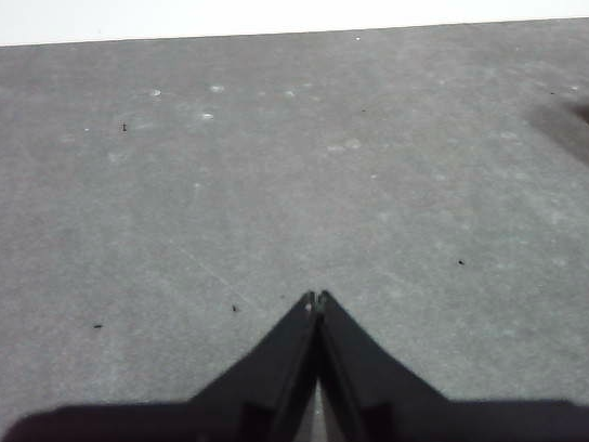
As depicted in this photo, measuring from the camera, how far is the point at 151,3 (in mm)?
671

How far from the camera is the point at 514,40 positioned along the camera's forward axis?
704 millimetres

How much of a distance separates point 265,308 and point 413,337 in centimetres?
8.4

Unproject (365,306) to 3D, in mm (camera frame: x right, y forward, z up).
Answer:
(41, 285, -49)

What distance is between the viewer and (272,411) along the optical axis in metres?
0.075

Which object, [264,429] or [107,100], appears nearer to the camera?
[264,429]

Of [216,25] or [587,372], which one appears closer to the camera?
[587,372]

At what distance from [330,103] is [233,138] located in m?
0.125

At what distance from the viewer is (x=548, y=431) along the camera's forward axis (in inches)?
2.08

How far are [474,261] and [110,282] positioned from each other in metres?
0.228

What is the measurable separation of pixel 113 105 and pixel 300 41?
0.298 meters

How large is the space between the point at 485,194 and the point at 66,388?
0.308 m

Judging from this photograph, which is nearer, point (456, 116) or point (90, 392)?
point (90, 392)

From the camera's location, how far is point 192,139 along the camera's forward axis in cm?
45.1

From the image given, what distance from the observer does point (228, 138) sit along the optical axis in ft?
1.489

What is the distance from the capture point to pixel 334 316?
114 mm

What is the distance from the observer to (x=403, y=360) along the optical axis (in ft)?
0.836

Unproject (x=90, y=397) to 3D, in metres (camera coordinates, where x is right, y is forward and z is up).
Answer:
(-0.096, 0.241, -0.083)

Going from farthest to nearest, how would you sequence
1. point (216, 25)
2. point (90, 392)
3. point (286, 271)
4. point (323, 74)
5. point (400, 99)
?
point (216, 25), point (323, 74), point (400, 99), point (286, 271), point (90, 392)

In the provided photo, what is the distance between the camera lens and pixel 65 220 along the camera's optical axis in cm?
35.3

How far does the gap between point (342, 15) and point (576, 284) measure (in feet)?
1.865

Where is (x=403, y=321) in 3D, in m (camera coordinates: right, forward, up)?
(0.061, 0.276, -0.056)

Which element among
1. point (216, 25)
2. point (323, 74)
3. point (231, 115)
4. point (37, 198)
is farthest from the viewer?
point (216, 25)
